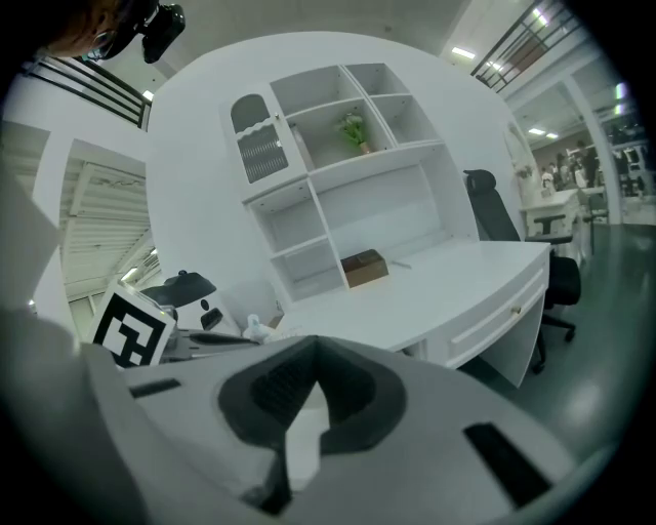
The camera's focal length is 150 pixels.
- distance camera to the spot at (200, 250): 0.860m
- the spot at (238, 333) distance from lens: 0.717m
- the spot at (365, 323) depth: 0.361m
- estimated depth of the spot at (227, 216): 0.827m
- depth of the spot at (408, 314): 0.325m
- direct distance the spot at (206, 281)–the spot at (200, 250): 0.342m
